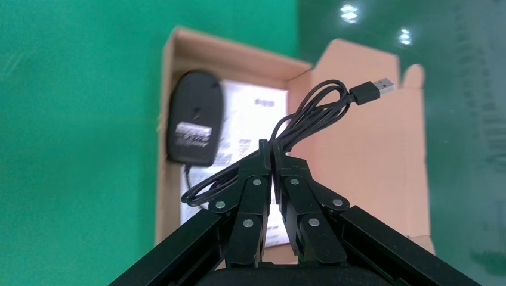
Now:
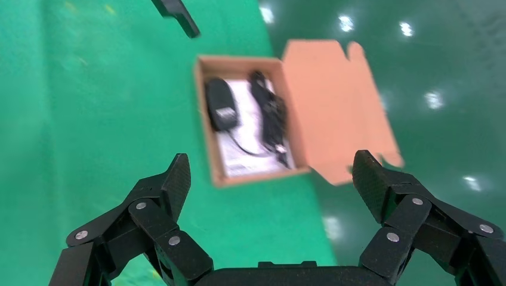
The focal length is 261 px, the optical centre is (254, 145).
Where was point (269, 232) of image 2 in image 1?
out of view
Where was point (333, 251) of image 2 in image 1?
out of view
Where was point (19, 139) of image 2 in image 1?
out of view
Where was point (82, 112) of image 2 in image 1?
out of view
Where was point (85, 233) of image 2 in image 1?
on the gripper
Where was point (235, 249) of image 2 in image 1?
out of view
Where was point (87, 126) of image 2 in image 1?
out of view
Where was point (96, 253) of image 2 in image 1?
on the gripper
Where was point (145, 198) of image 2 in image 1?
on the gripper
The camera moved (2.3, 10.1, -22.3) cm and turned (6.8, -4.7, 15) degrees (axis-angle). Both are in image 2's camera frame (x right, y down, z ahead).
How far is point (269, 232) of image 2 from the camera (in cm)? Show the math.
Match in image 1: out of view, so can't triangulate
Depth by eye ~ 47.2 cm
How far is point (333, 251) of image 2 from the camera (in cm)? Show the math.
Match in image 1: out of view, so can't triangulate
Depth by eye ~ 49.6 cm
